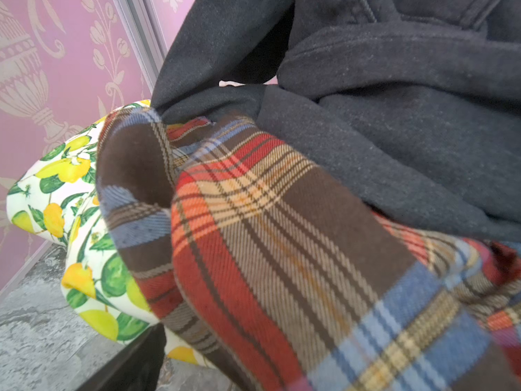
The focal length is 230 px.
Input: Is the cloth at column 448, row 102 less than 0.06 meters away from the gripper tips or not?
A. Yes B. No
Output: B
